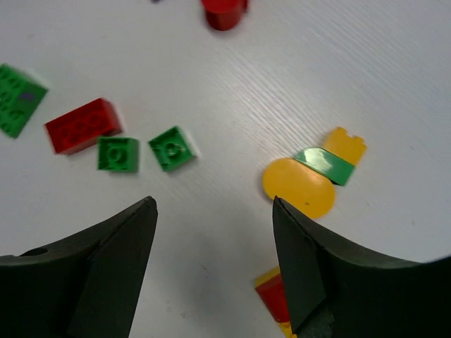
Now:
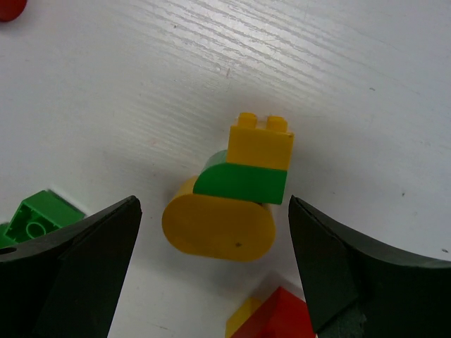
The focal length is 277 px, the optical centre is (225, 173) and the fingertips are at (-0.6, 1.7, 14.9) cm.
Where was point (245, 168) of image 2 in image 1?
[331, 155]
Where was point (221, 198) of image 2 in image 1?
[309, 168]
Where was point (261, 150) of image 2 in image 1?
[344, 148]
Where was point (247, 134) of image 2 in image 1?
[339, 136]
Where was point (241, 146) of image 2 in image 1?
[333, 141]
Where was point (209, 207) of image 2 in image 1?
[299, 171]
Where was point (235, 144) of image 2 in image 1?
[330, 139]
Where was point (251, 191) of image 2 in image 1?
[328, 171]
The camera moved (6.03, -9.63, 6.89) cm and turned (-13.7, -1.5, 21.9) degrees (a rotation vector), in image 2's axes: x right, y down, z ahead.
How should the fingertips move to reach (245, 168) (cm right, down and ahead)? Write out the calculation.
In image 1: (331, 155)
Lens distortion: small
Without the rotation = (331, 155) rotated by (13.7, 1.5, -21.9) degrees = (318, 44)
Shift in y = 44 - 168 = -124 px
Pixels from centre = 44 - 173 = -129 px
Depth = (focal length * move down - pixels from centre * move ahead) / shift = (277 * (-9.63) - (-129) * 6.89) / (-124) = (-2667.51 - (-888.81)) / (-124) = -1778.7 / (-124) = 14.3 cm
Right of the camera = (x - centre x) * depth / focal length = (245 - 225) * 14.3 / 277 = 1.0 cm
Down from the camera = (y - centre y) * depth / focal length = (168 - 173) * 14.3 / 277 = -0.3 cm
From the fingertips = (right, down, depth) - fingertips = (1.0, -0.3, 14.3) - (-0.6, 1.7, 14.9) = (1.6, -2.0, -0.6) cm
Between the fingers? maybe
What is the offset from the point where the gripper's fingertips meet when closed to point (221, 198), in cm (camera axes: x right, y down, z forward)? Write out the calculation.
In image 1: (309, 168)
Lens distortion: small
Without the rotation = (309, 168) rotated by (13.7, 1.5, -21.9) degrees = (300, 67)
Shift in y = 67 - 198 = -131 px
Pixels from centre = 67 - 173 = -106 px
Depth = (focal length * move down - pixels from centre * move ahead) / shift = (277 * (-9.63) - (-106) * 6.89) / (-131) = (-2667.51 - (-730.34)) / (-131) = -1937.17 / (-131) = 14.8 cm
Right of the camera = (x - centre x) * depth / focal length = (221 - 225) * 14.8 / 277 = -0.2 cm
Down from the camera = (y - centre y) * depth / focal length = (198 - 173) * 14.8 / 277 = 1.3 cm
From the fingertips = (right, down, depth) - fingertips = (-0.2, 1.3, 14.8) - (-0.6, 1.7, 14.9) = (0.4, -0.4, -0.1) cm
Between the fingers? yes
